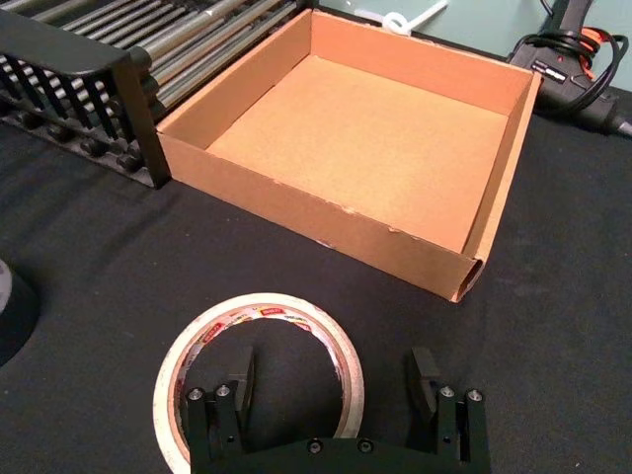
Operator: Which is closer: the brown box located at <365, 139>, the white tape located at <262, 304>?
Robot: white tape
